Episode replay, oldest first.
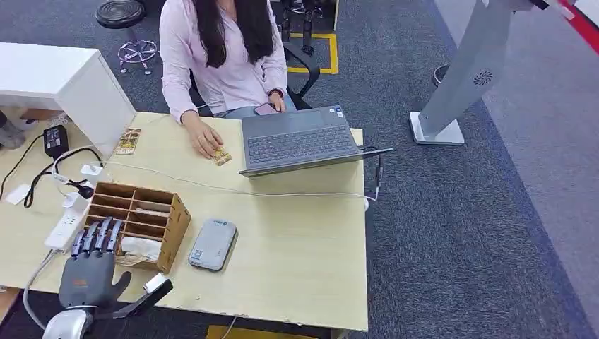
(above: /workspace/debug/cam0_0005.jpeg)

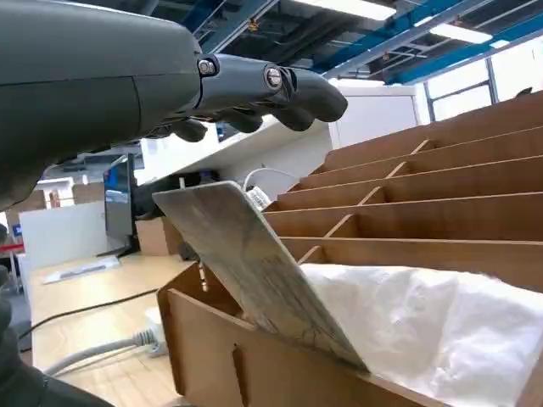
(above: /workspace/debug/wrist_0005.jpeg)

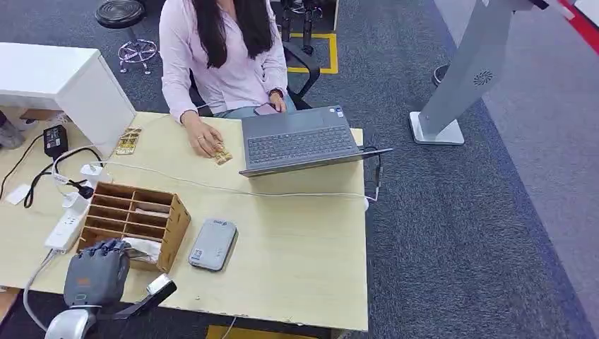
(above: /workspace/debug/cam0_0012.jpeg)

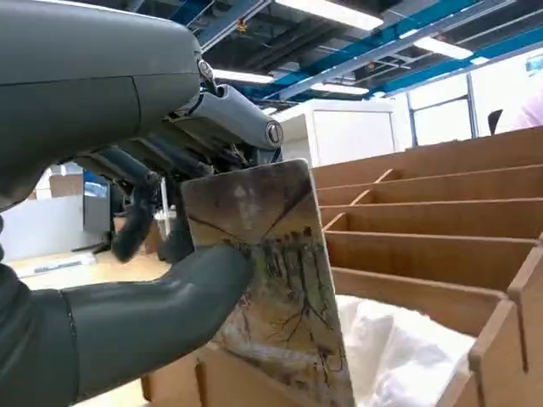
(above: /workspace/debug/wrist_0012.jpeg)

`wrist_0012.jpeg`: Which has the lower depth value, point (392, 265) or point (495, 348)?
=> point (495, 348)
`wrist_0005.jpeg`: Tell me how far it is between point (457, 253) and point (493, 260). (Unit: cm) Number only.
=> 1.0
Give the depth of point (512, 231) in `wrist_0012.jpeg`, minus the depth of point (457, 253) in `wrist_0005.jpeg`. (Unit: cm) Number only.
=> 2.8
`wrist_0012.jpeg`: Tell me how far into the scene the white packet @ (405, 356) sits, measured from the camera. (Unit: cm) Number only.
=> 10.7
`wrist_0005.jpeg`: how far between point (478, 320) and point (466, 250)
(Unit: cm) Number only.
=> 2.3
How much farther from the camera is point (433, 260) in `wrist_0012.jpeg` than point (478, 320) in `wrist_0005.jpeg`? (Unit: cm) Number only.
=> 4.7
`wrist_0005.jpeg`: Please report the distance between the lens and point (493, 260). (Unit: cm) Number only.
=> 10.3
